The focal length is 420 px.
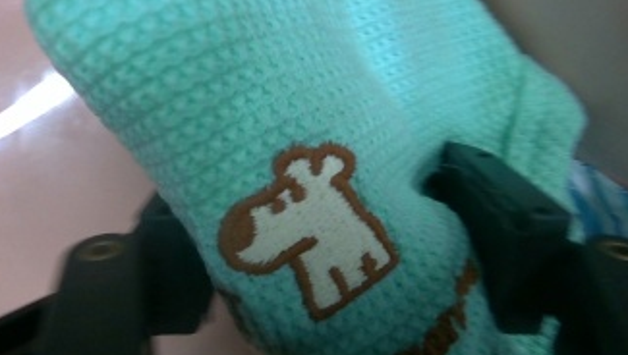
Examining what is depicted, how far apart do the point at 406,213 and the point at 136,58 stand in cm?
5.3

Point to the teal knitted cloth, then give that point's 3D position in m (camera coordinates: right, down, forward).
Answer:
(300, 143), at (-0.002, -0.006, 0.073)

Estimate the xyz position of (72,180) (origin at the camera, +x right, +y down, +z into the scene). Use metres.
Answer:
(-0.064, 0.001, 0.110)

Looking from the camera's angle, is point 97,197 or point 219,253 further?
point 97,197

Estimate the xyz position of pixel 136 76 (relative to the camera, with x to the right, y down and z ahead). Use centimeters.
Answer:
(-2.7, -1.6, 6.4)

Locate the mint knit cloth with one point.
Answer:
[300, 103]

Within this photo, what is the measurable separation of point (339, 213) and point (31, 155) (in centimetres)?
8.7

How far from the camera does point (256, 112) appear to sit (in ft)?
0.232

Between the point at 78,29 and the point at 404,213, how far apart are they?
6.2cm

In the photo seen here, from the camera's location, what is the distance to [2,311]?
0.358 feet

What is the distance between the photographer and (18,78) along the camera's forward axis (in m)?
0.106

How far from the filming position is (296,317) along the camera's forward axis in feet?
0.225

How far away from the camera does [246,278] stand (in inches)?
2.67

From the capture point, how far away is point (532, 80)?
0.358 feet

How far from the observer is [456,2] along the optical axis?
105mm

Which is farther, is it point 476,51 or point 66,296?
point 476,51

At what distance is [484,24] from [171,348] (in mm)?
120

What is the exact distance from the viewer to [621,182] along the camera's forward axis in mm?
130
